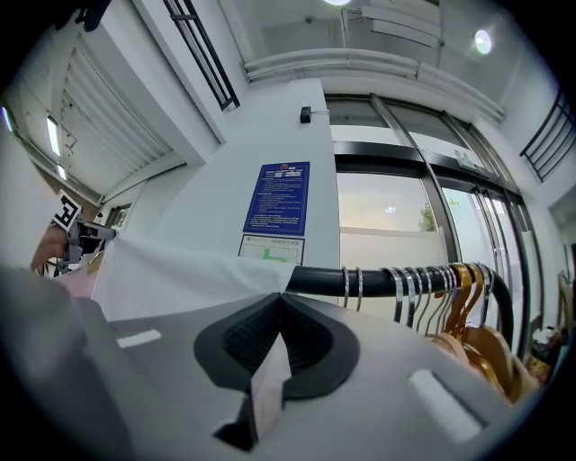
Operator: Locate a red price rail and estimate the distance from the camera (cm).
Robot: I don't see any red price rail in this image.
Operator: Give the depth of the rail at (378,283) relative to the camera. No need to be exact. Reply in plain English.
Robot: The camera is 10 cm from the rail at (378,283).
